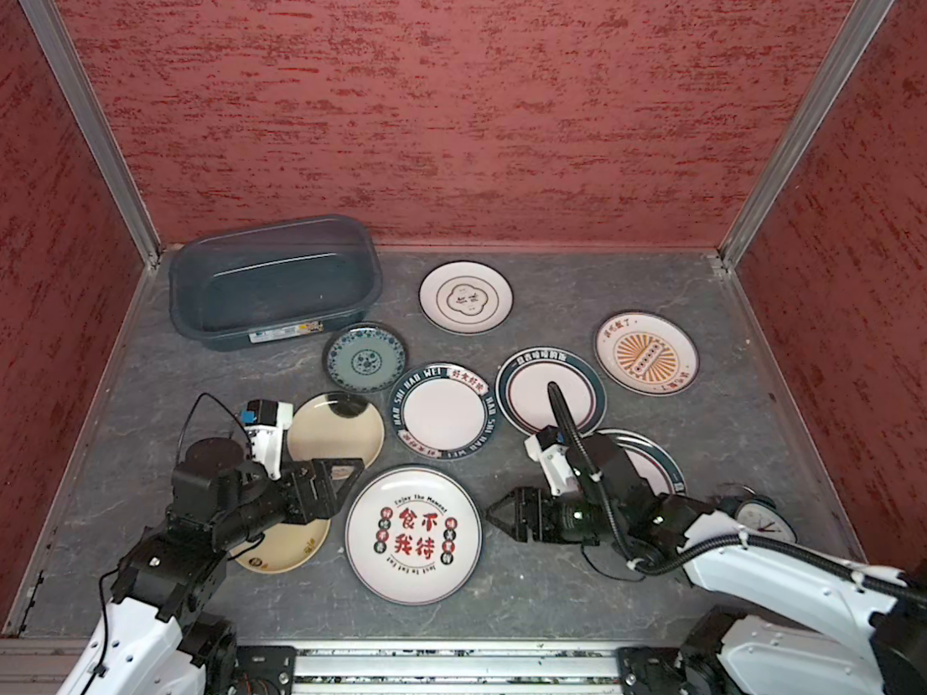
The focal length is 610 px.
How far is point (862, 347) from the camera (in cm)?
92.7
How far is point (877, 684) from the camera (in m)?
0.491
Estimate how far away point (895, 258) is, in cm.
86.5
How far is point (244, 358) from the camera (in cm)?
107.3
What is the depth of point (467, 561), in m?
0.835
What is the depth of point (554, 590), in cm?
83.0
